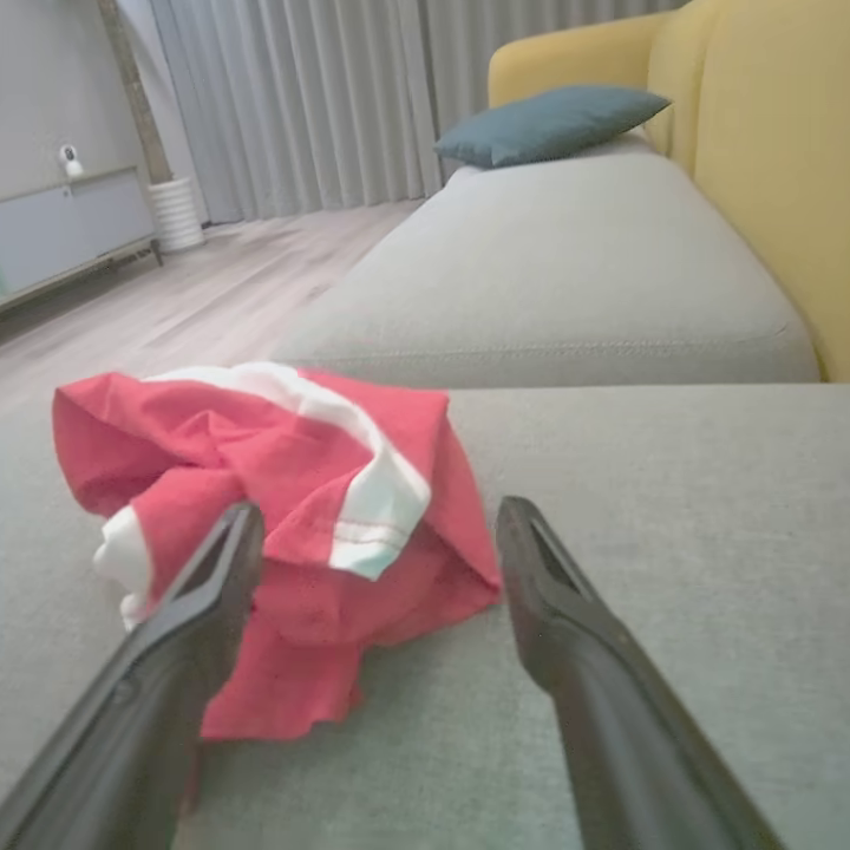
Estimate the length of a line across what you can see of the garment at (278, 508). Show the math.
Actual size ≈ 13.0 cm
Edges: (232, 368), (346, 712)
Apparent size = √((346 - 232)² + (712 - 368)²) = 362 px
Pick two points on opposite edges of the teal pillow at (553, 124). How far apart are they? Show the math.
Actual size ≈ 52.8 cm
Edges: (450, 157), (652, 93)
Apparent size = √((652 - 450)² + (157 - 93)²) = 212 px
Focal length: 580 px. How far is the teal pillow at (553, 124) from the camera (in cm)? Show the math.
Distance = focal length · actual size / apparent size = 580 · 52.8 / 212 = 144.5 cm
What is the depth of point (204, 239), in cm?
358.0
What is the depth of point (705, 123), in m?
1.122
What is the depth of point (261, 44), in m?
3.326
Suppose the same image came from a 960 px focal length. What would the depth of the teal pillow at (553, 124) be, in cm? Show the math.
Distance = focal length · actual size / apparent size = 960 · 52.8 / 212 = 239.1 cm
